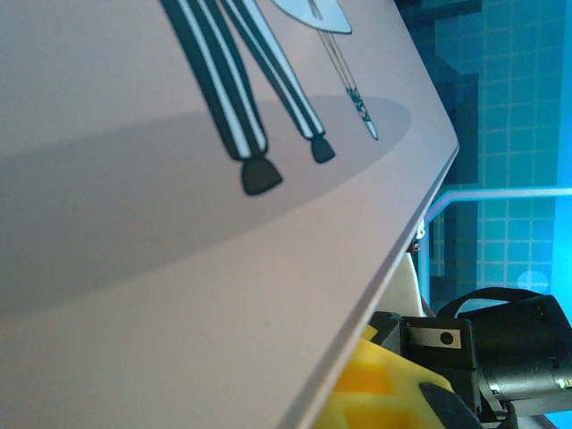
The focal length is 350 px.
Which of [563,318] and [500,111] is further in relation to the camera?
[500,111]

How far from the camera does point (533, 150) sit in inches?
21.26

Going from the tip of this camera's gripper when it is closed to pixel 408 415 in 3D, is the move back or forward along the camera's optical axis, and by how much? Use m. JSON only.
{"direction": "back", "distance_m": 0.039}

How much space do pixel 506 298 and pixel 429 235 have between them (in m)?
0.407

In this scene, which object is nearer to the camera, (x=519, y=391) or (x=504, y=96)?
(x=519, y=391)

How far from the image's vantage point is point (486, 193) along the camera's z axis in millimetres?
571

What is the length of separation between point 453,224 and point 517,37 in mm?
301

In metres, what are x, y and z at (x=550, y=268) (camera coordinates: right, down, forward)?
(0.432, 0.089, 0.563)

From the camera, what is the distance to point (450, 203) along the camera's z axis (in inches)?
23.28

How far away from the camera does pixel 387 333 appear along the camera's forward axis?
14.7 cm

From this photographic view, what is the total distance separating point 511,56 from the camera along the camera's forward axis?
1.727 feet

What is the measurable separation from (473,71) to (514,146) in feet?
0.441

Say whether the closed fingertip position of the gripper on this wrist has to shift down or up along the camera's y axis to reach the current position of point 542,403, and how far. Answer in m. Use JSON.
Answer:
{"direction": "down", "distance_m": 0.075}

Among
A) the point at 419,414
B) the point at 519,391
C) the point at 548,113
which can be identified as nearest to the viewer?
the point at 419,414

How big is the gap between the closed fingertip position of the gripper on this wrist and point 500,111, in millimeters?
597

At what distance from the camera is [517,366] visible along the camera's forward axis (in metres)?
0.198

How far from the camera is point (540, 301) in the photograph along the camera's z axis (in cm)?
20.9

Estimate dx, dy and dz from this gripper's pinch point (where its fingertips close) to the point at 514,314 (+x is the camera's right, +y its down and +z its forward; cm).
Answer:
(13.8, 2.7, 11.7)

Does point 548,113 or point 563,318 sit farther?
point 548,113

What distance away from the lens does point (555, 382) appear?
0.623 feet

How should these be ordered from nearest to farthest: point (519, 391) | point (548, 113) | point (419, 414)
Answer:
1. point (419, 414)
2. point (519, 391)
3. point (548, 113)

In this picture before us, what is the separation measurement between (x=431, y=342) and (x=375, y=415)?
0.438 ft

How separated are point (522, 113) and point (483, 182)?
0.118 meters

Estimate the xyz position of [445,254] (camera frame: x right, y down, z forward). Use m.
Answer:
(0.280, 0.071, 0.608)

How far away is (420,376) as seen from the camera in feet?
0.211

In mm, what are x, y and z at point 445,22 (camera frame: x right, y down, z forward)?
(252, -302, 544)

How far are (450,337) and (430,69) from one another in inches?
20.33
